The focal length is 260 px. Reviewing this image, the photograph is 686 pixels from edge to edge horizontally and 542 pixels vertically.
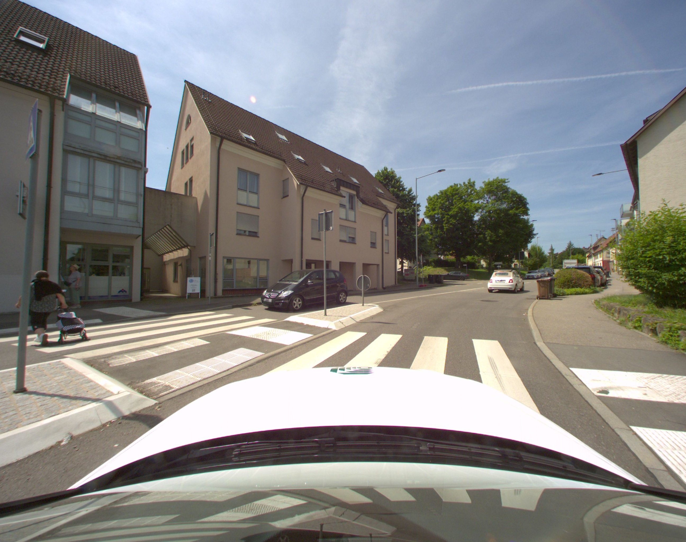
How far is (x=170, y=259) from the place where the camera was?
20386 mm

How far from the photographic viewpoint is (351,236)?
66.2 feet

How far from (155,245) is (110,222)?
37.5 ft

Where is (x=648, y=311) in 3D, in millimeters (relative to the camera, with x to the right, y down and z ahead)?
(7453, 1037, 6375)

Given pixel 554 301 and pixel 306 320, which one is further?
pixel 554 301

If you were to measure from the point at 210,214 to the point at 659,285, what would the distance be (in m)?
17.9

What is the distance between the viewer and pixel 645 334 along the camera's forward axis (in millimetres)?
5339

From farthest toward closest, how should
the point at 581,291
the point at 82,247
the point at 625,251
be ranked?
the point at 581,291, the point at 82,247, the point at 625,251

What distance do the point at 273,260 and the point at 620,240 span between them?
16152 millimetres

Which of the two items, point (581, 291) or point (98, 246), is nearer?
point (98, 246)

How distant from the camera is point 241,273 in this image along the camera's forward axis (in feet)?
51.5

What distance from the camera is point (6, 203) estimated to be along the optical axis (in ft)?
27.6

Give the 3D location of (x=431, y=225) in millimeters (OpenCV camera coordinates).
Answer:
(15718, -8120, 48358)

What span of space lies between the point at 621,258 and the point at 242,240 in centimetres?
1665

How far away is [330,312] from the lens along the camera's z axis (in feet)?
27.1

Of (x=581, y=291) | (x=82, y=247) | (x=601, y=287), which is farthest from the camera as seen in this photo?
(x=601, y=287)

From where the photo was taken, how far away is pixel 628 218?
25.4 ft

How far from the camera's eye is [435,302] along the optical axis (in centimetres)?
1175

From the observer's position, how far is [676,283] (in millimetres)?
6339

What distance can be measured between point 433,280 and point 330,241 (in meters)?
15.3

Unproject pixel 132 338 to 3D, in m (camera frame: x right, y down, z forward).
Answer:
(-4.81, 1.51, 5.73)

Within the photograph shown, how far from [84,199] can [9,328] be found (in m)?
5.53

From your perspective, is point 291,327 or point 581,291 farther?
point 581,291
